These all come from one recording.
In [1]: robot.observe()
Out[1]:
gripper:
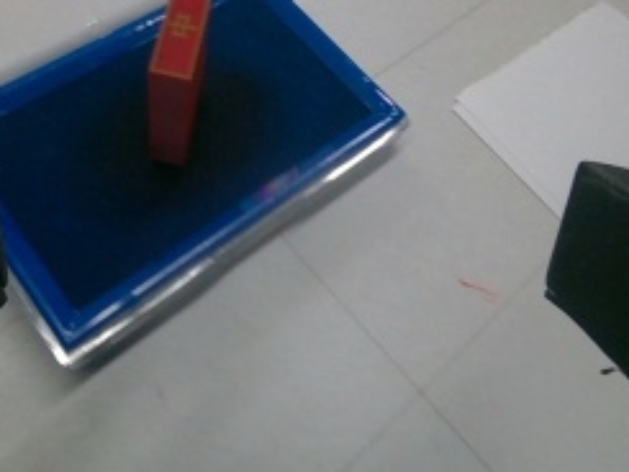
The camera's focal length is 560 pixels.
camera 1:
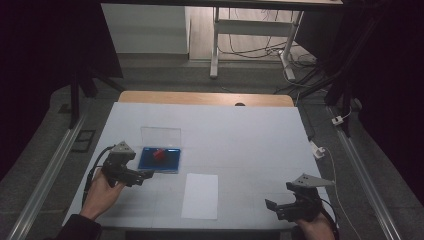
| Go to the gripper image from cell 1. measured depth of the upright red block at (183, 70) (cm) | 13.4 |
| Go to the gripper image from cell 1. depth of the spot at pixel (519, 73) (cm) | 23.8 |
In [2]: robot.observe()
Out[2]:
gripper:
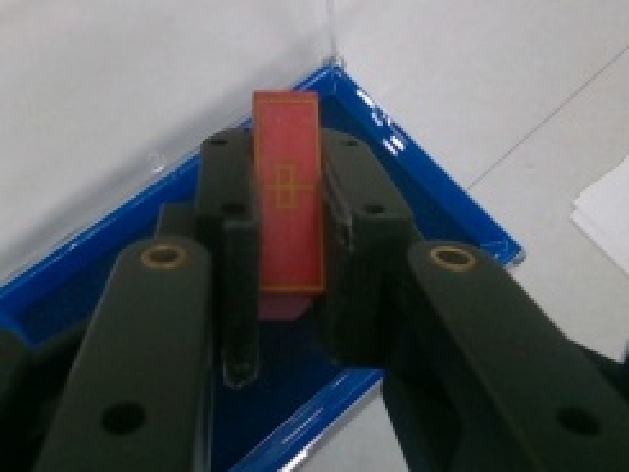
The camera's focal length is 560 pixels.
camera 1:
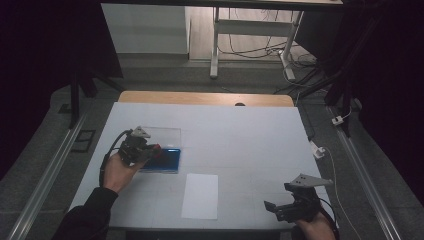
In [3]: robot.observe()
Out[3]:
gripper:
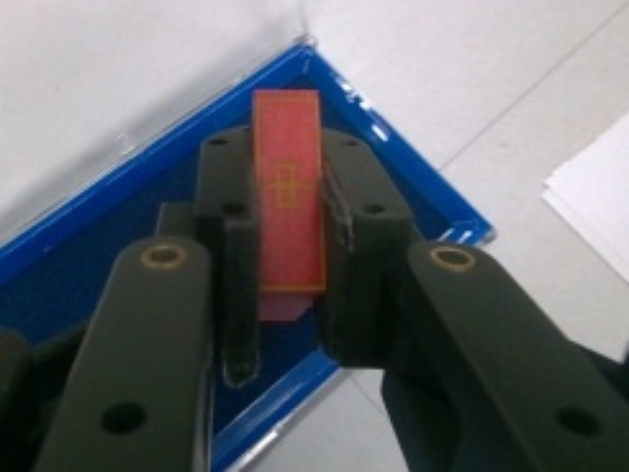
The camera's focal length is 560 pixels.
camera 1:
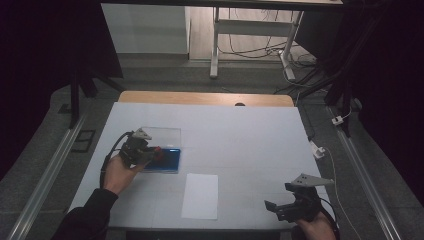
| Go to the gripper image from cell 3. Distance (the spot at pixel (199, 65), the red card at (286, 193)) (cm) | 10.7 |
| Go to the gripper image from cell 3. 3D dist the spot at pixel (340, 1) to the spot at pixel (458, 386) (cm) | 17.5 |
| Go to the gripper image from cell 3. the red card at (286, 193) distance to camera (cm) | 10.1 |
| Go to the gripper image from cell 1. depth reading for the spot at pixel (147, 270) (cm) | 15.2 |
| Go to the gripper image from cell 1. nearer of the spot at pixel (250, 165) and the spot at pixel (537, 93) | spot at pixel (250, 165) |
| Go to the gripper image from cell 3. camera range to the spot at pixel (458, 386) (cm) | 6.7 |
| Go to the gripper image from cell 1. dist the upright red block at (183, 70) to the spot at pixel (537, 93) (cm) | 15.8 |
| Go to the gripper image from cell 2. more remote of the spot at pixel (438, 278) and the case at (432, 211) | case at (432, 211) |
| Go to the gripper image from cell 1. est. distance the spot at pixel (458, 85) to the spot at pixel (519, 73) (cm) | 2.9 |
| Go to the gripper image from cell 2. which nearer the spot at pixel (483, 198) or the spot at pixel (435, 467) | spot at pixel (435, 467) |
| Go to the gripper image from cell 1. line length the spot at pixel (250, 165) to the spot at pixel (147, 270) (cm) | 4.7 |
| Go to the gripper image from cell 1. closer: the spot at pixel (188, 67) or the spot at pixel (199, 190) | spot at pixel (188, 67) |
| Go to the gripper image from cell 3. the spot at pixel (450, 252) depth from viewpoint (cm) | 8.5 |
